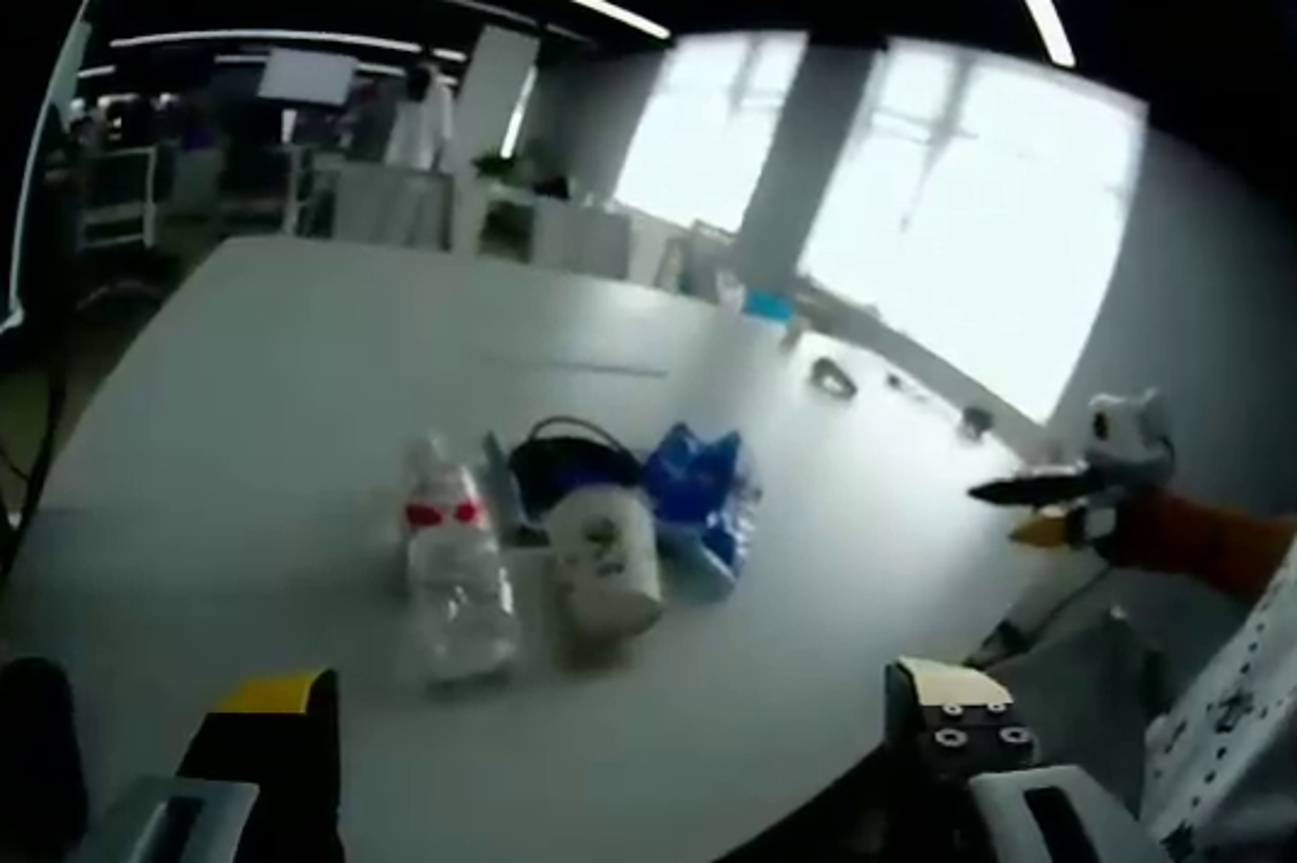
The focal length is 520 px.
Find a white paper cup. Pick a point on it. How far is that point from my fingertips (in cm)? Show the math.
Where the fingertips would meet: pixel (585, 655), depth ~ 12.4 cm
White paper cup: pixel (600, 527), depth ~ 31.2 cm
Forward = object depth - fingertip depth = 31.2 - 12.4 = 18.8 cm
Right of the fingertips ~ 0.5 cm
Down from the fingertips ~ -0.8 cm
Distance = sqrt(forward**2 + right**2 + down**2) = sqrt(18.8**2 + 0.5**2 + (-0.8)**2) = 18.8 cm
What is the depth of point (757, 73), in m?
2.890
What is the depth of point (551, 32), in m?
4.109
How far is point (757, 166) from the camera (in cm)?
302.6
